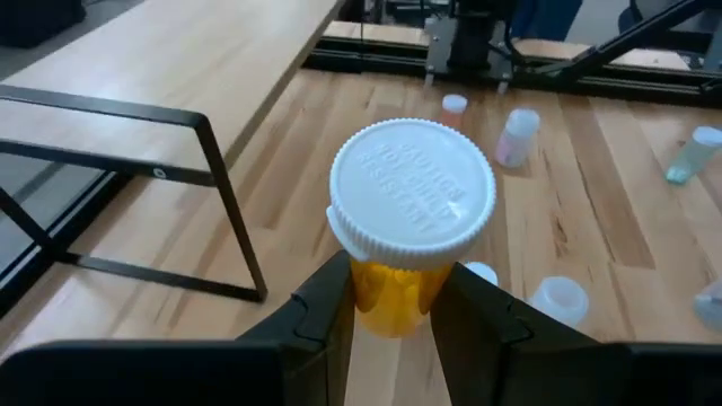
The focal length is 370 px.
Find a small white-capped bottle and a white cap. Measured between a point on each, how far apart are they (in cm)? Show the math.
Small white-capped bottle: pixel (522, 123), depth ≈ 38.2 cm
White cap: pixel (412, 185), depth ≈ 6.3 cm
Offset across the image ≈ 17.9 cm
Depth offset = 38.2 - 6.3 = 31.9 cm
Distance = sqrt(offset across the image^2 + depth offset^2) = sqrt(17.9^2 + 31.9^2) = 36.6 cm
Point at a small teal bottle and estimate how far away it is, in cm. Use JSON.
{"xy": [701, 148], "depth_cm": 36.8}
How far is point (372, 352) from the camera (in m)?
0.275
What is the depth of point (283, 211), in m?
0.371
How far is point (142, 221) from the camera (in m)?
0.360
